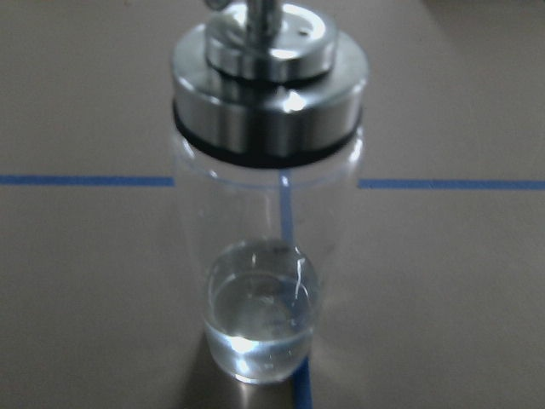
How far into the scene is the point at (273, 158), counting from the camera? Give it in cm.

It's about 14 cm away.

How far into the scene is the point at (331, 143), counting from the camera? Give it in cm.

It's about 16 cm away.

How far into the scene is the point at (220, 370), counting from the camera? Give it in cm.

It's about 21 cm away.

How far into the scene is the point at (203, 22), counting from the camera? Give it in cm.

It's about 47 cm away.

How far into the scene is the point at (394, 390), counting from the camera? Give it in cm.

It's about 21 cm away.

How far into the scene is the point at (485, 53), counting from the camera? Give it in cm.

It's about 46 cm away.

